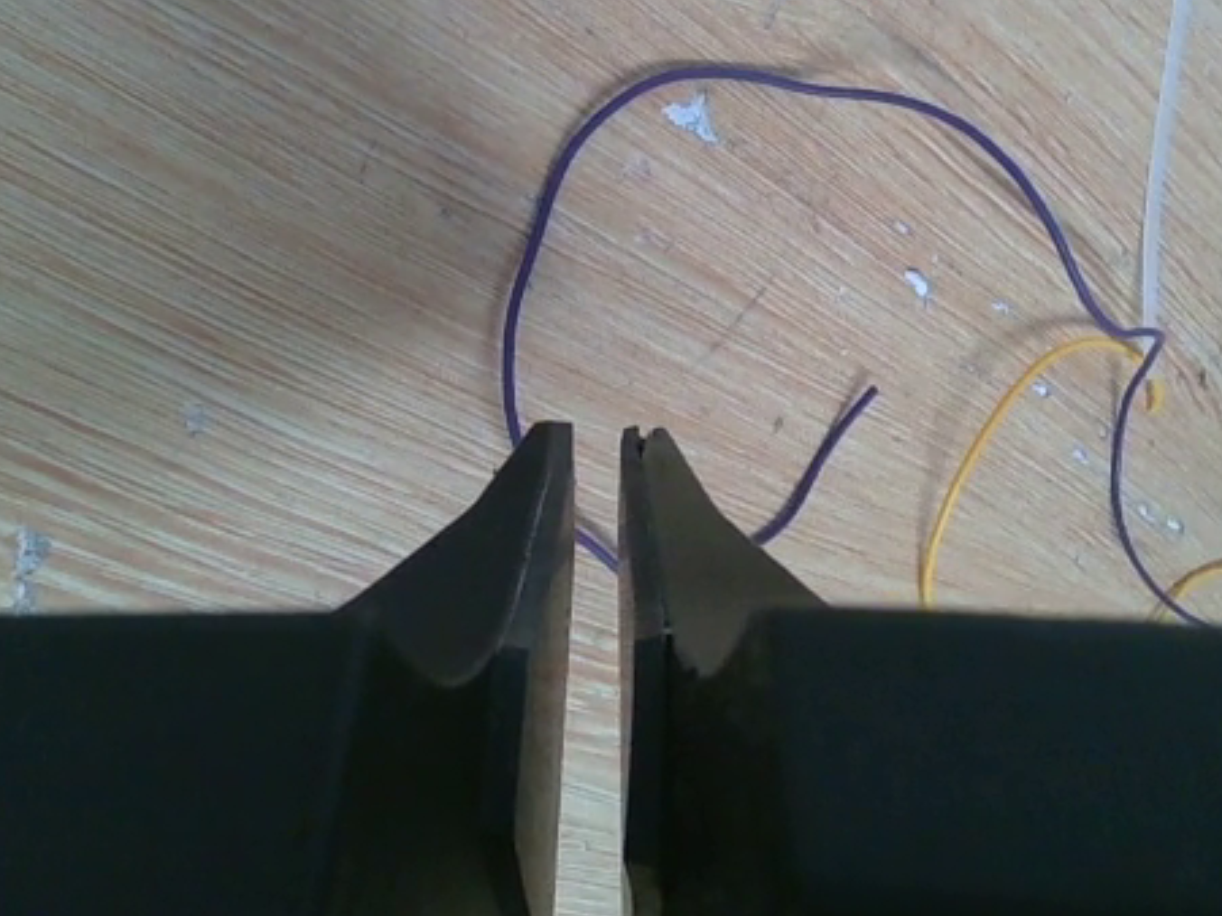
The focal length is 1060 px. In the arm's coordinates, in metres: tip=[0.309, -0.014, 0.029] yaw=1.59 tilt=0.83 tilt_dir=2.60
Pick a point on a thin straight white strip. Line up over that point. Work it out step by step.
Thin straight white strip: at (1152, 196)
Spot straight below the gripper: (470, 416)
Offset right in the picture ≈ 0.178 m
Offset up in the picture ≈ 0.029 m
Picture right, in the arm's axes = (cos(yaw), sin(yaw)) = (cos(1.59), sin(1.59)) = (-0.019, 1.000)
Picture up, in the arm's axes = (-sin(yaw), cos(yaw)) = (-1.000, -0.019)
Move = offset right × picture right + offset up × picture up = 0.178 × (-0.019, 1.000) + 0.029 × (-1.000, -0.019) = (-0.032, 0.177) m
Goal = tip + move = (0.309, -0.014) + (-0.032, 0.177) = (0.277, 0.163) m
Length of the move = √((-0.032)² + 0.177²) = 0.180 m
Lined up before moving (within 0.02 m)? 0.180 ≥ 0.02, so no
